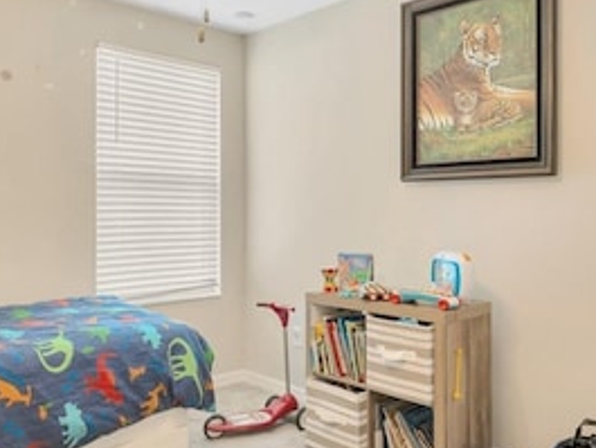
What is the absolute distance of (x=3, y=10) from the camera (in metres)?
3.04

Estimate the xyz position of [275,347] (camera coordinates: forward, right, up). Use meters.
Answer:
(3.94, -0.16, -0.83)

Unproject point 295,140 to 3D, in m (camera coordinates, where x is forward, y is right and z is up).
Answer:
(3.78, -0.02, 0.53)

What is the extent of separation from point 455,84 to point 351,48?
2.53ft

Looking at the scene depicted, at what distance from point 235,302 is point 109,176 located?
1249mm

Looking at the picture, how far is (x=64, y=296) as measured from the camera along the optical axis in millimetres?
3297

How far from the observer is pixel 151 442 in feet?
8.13

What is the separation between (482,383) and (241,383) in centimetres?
186

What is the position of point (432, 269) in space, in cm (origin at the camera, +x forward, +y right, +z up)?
(286, 64, -22)

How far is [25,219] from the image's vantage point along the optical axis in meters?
3.14

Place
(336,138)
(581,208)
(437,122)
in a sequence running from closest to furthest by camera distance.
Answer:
1. (581,208)
2. (437,122)
3. (336,138)

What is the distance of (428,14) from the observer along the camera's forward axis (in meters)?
3.00

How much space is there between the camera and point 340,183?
11.5 feet

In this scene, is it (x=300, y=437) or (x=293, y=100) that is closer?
(x=300, y=437)

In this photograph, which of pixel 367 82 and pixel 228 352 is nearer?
pixel 367 82

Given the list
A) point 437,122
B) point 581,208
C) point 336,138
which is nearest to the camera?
point 581,208

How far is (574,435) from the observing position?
99.6 inches

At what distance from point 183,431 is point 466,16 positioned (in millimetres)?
2325

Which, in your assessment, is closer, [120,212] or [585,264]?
[585,264]

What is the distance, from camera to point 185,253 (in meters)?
3.87

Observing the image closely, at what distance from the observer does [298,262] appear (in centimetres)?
379

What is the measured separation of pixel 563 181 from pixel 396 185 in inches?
34.9

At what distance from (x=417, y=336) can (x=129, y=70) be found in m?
2.32
